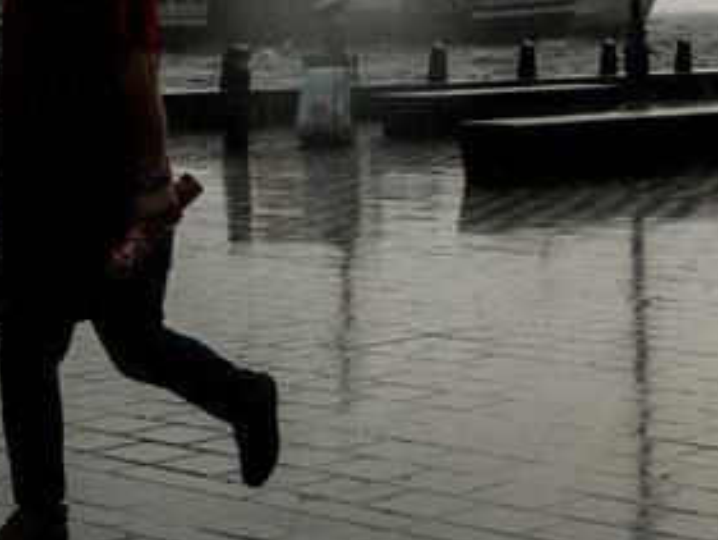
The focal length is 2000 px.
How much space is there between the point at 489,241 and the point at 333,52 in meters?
9.52

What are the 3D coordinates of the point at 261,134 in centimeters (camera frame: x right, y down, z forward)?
(-109, -152, 2247)

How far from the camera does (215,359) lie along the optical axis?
505 cm

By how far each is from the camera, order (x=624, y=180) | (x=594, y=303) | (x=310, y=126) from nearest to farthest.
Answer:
1. (x=594, y=303)
2. (x=624, y=180)
3. (x=310, y=126)

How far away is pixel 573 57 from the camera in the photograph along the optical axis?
73.2m

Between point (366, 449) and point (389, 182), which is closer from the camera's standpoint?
point (366, 449)

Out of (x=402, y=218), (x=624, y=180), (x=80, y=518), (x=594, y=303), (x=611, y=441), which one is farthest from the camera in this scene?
(x=624, y=180)

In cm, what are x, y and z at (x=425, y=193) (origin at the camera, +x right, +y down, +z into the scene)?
(49, -56, 1468)

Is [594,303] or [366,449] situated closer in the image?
[366,449]

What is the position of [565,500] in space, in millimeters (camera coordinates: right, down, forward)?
(531, 589, 5202)

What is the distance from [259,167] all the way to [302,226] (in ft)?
17.0

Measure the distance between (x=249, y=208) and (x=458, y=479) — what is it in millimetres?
8442

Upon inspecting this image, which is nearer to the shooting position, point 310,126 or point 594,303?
point 594,303

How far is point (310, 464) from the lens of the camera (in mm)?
5673

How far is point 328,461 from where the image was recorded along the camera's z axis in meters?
5.71

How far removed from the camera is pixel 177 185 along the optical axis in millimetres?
4808

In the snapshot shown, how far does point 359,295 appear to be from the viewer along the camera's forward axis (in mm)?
9257

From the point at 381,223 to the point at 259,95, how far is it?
37.8 feet

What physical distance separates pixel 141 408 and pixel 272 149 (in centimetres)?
1346

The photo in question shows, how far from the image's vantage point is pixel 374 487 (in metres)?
5.37

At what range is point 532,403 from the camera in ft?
21.5

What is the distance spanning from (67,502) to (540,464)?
1.33 meters

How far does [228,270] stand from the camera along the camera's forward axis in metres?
10.3
